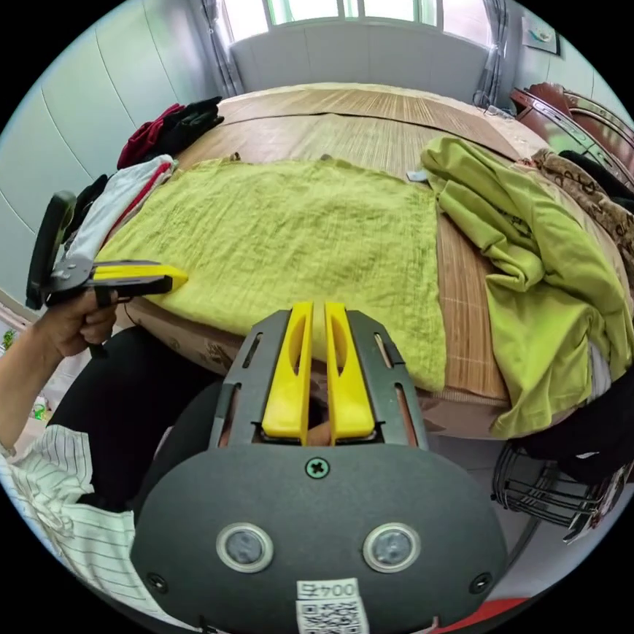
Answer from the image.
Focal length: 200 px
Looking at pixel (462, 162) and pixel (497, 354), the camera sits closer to pixel (497, 354).
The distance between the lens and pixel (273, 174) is 435 millimetres.
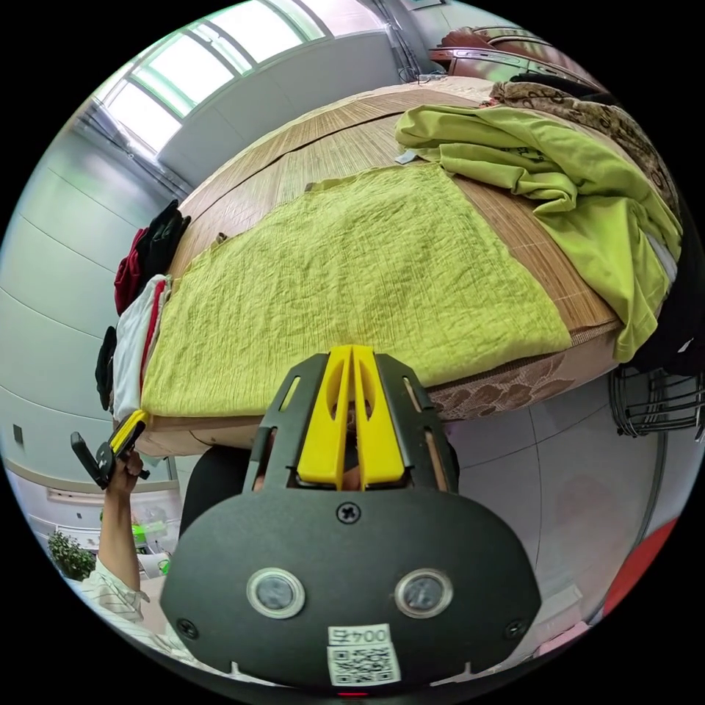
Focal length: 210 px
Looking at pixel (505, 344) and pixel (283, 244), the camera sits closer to pixel (505, 344).
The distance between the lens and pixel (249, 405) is 265 millimetres.
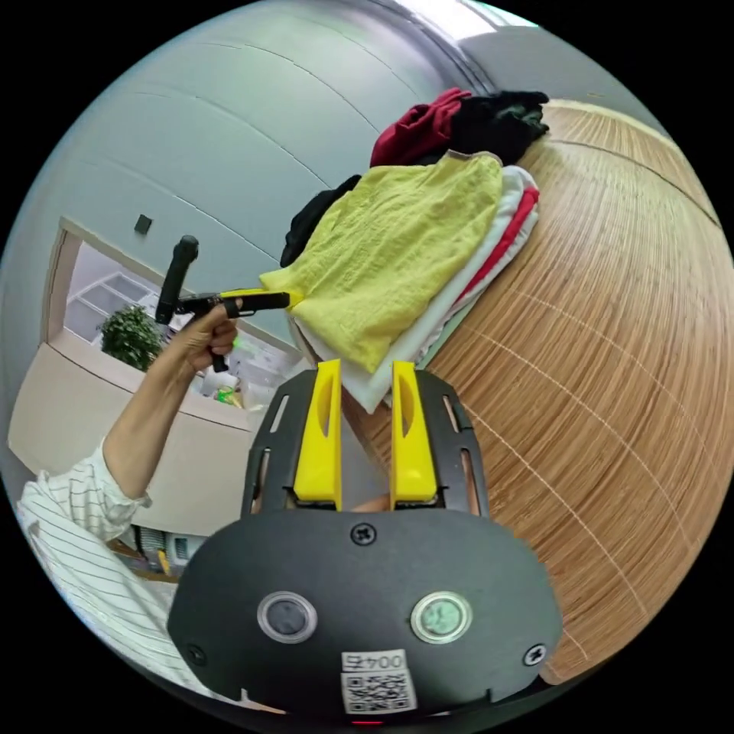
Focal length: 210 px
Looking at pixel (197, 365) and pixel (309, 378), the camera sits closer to pixel (309, 378).
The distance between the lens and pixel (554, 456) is 150 millimetres.
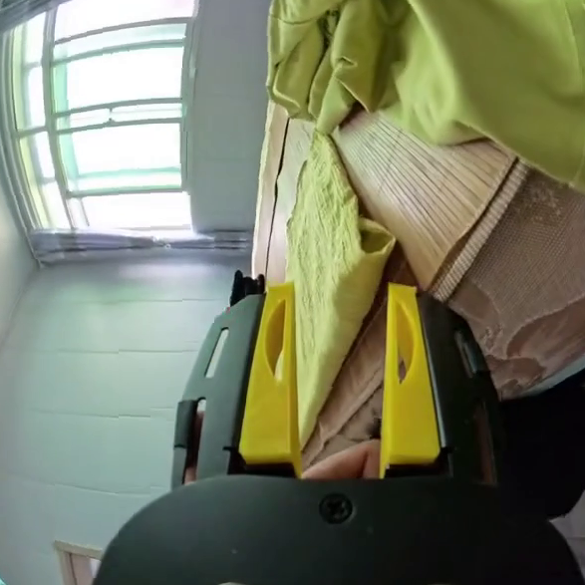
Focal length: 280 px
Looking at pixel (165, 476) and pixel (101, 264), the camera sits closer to pixel (165, 476).
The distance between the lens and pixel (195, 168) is 2966 millimetres.
